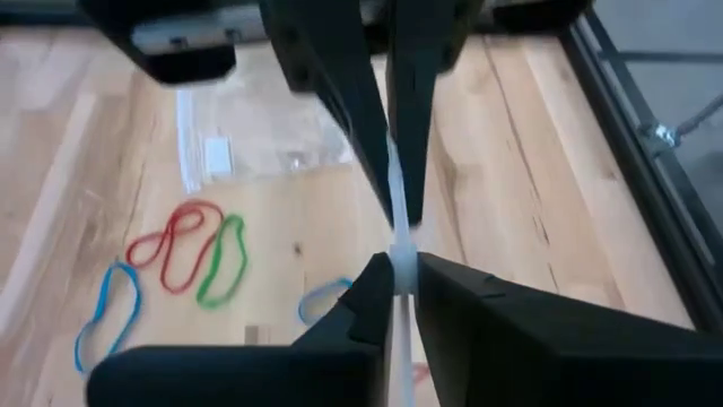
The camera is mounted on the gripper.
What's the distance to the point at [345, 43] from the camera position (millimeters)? Around 114 millimeters
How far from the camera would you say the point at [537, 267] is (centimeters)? Around 31.0 centimeters
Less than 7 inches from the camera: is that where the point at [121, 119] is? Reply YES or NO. NO
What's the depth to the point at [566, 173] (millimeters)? Around 359 millimeters
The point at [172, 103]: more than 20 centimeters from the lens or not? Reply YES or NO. YES
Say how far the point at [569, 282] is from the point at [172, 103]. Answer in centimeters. Around 40.4 centimeters
